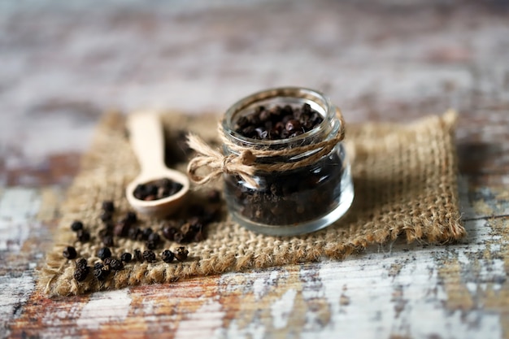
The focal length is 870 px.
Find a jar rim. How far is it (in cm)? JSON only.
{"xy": [275, 94], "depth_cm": 33.4}
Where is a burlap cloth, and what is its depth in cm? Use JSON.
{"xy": [374, 214], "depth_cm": 31.8}
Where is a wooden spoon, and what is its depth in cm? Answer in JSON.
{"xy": [152, 164], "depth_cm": 35.2}
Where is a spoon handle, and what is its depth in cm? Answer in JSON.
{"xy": [147, 140], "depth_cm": 36.7}
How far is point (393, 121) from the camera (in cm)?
38.8
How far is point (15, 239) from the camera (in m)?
0.34
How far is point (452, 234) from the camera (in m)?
0.30
